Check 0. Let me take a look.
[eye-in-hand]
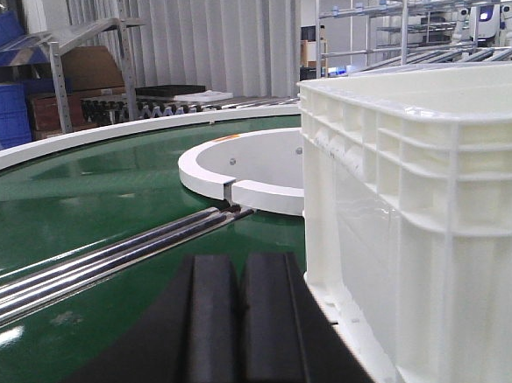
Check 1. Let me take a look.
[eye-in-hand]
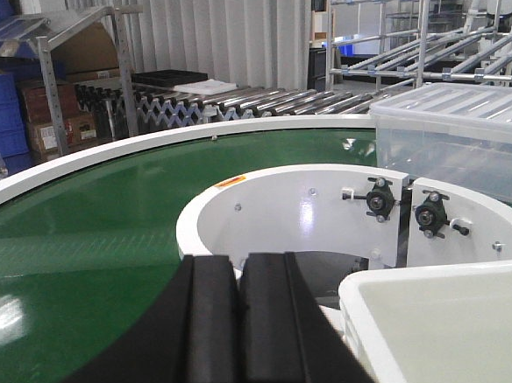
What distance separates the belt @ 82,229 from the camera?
The camera is 0.893 meters from the belt @ 82,229.
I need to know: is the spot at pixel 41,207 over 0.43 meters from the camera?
yes
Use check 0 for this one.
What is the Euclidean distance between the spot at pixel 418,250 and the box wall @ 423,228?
0.018 meters or so.
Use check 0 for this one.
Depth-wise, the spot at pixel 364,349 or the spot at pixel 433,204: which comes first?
The spot at pixel 433,204.
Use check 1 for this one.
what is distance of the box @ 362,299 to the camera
Estimated at 0.297 meters.
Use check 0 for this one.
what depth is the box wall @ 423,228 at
Estimated at 0.210 meters.
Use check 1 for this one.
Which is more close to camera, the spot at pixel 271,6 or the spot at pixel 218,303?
the spot at pixel 218,303
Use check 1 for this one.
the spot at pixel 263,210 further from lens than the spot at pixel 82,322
yes
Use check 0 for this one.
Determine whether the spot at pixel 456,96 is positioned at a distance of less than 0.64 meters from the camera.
yes
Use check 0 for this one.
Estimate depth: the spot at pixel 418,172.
Looks like 0.204 meters.
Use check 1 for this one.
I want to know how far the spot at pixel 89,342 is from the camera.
Maybe 0.587 meters.
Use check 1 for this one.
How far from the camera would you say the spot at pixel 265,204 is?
Roughly 1.042 meters.
